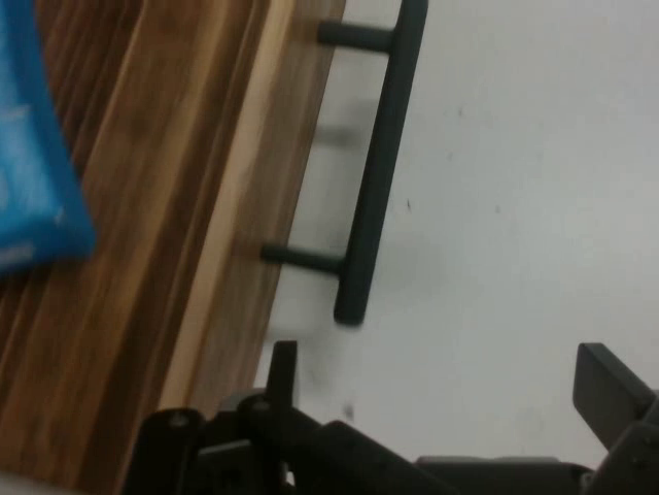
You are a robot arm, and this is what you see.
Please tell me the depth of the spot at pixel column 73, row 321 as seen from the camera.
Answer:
21.9 centimetres
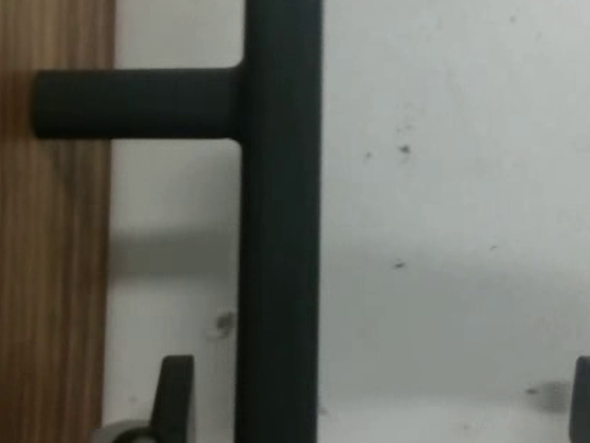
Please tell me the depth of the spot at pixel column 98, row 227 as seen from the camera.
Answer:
21.6 centimetres
